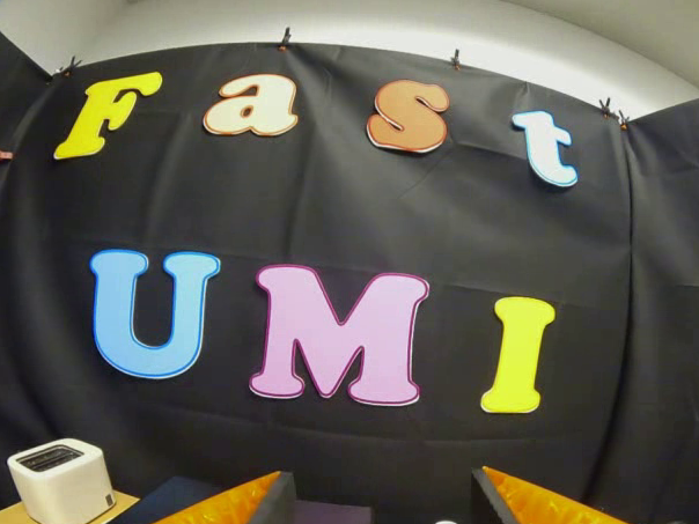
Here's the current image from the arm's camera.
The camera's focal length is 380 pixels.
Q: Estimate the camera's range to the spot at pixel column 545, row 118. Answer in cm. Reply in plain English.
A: Relative to the camera, the spot at pixel column 545, row 118 sits at a depth of 97.6 centimetres.
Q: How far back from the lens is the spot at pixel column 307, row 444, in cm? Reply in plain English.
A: Judging by eye, the spot at pixel column 307, row 444 is 69.7 centimetres from the camera.
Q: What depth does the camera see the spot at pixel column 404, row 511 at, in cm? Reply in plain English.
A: From the viewpoint of this photo, the spot at pixel column 404, row 511 is 65.9 centimetres away.
